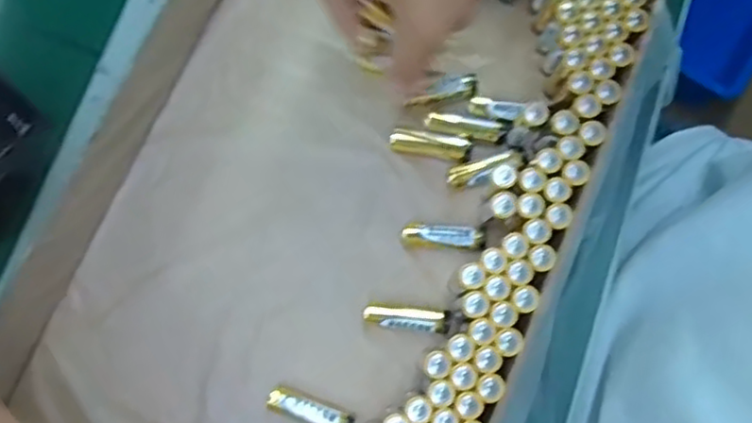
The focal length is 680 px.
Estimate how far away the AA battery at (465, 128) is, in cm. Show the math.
Edge pixels: (424, 118), (505, 134)
Real size ≈ 4.9 cm
Size in pixels = √((505 − 424)² + (134 − 118)²) = 83 px
Distance = focal length × real size / size in pixels = 680 × 4.9 / 83 = 40.1 cm
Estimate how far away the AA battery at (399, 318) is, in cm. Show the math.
Edge pixels: (362, 314), (446, 322)
Real size ≈ 4.7 cm
Size in pixels = √((446 − 362)² + (322 − 314)²) = 84 px
Distance = focal length × real size / size in pixels = 680 × 4.7 / 84 = 38.0 cm
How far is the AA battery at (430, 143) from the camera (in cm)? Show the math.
Edge pixels: (389, 138), (470, 150)
Real size ≈ 4.8 cm
Size in pixels = √((470 − 389)² + (150 − 138)²) = 82 px
Distance = focal length × real size / size in pixels = 680 × 4.8 / 82 = 39.8 cm
